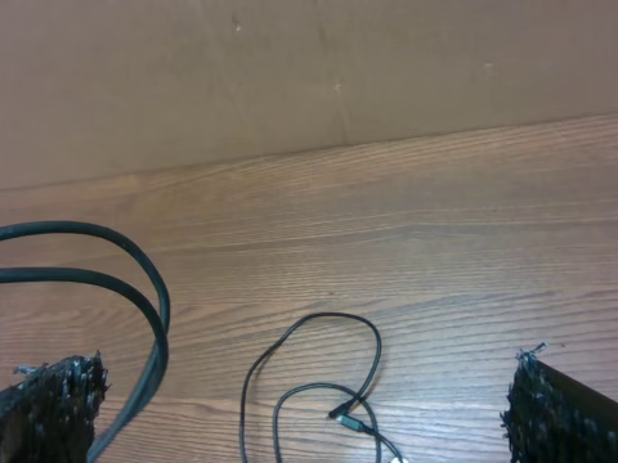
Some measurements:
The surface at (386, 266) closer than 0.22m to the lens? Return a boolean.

False

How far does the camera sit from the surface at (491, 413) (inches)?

16.6in, roughly.

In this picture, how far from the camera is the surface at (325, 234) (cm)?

The surface at (325, 234) sits about 58.0cm away.

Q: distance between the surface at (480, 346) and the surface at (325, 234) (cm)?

24.1cm or so.

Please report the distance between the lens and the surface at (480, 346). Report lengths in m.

0.456m.

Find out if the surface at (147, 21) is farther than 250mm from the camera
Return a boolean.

True

